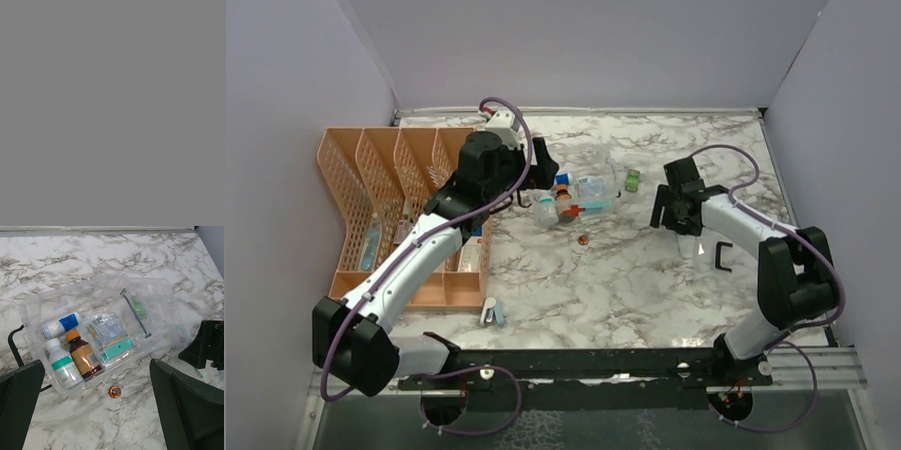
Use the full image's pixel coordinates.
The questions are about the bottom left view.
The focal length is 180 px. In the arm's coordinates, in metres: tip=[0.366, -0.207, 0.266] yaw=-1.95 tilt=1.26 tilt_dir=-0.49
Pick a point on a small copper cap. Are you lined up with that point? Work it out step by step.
Small copper cap: at (115, 391)
Going straight down, the gripper lands at: (64, 389)
Offset right in the image ≈ 0.114 m
Offset up in the image ≈ 0.003 m
Image right, in the arm's axes = (cos(yaw), sin(yaw)) = (cos(-1.95), sin(-1.95)) = (-0.370, -0.929)
Image up, in the arm's axes = (-sin(yaw), cos(yaw)) = (0.929, -0.370)
Move = offset right × image right + offset up × image up = 0.114 × (-0.370, -0.929) + 0.003 × (0.929, -0.370) = (-0.039, -0.107) m
Goal = tip + move = (0.366, -0.207) + (-0.039, -0.107) = (0.327, -0.314) m
Distance to move = √((-0.039)² + (-0.107)²) = 0.114 m
Lined up (within 0.02 m)? 0.114 ≥ 0.02, so no
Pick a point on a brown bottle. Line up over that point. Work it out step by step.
Brown bottle: at (82, 358)
Going straight down, the gripper lands at: (64, 389)
Offset right in the image ≈ 0.031 m
Offset up in the image ≈ 0.061 m
Image right, in the arm's axes = (cos(yaw), sin(yaw)) = (cos(-1.95), sin(-1.95)) = (-0.370, -0.929)
Image up, in the arm's axes = (-sin(yaw), cos(yaw)) = (0.929, -0.370)
Move = offset right × image right + offset up × image up = 0.031 × (-0.370, -0.929) + 0.061 × (0.929, -0.370) = (0.045, -0.051) m
Goal = tip + move = (0.366, -0.207) + (0.045, -0.051) = (0.411, -0.258) m
Distance to move = √(0.045² + (-0.051)²) = 0.068 m
Lined up to begin with (within 0.02 m)? 0.068 ≥ 0.02, so no
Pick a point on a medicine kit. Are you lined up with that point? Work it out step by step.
Medicine kit: at (94, 326)
Going straight down, the gripper lands at: (64, 389)
Offset right in the image ≈ 0.053 m
Offset up in the image ≈ 0.132 m
Image right, in the arm's axes = (cos(yaw), sin(yaw)) = (cos(-1.95), sin(-1.95)) = (-0.370, -0.929)
Image up, in the arm's axes = (-sin(yaw), cos(yaw)) = (0.929, -0.370)
Move = offset right × image right + offset up × image up = 0.053 × (-0.370, -0.929) + 0.132 × (0.929, -0.370) = (0.103, -0.098) m
Goal = tip + move = (0.366, -0.207) + (0.103, -0.098) = (0.469, -0.305) m
Distance to move = √(0.103² + (-0.098)²) = 0.142 m
Lined up (within 0.02 m)? 0.142 ≥ 0.02, so no
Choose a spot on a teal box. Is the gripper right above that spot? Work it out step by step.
Teal box: at (117, 350)
Going straight down, the gripper lands at: (64, 389)
Offset right in the image ≈ 0.108 m
Offset up in the image ≈ 0.086 m
Image right, in the arm's axes = (cos(yaw), sin(yaw)) = (cos(-1.95), sin(-1.95)) = (-0.370, -0.929)
Image up, in the arm's axes = (-sin(yaw), cos(yaw)) = (0.929, -0.370)
Move = offset right × image right + offset up × image up = 0.108 × (-0.370, -0.929) + 0.086 × (0.929, -0.370) = (0.040, -0.132) m
Goal = tip + move = (0.366, -0.207) + (0.040, -0.132) = (0.406, -0.339) m
Distance to move = √(0.040² + (-0.132)²) = 0.138 m
Lined up (within 0.02 m)? 0.138 ≥ 0.02, so no
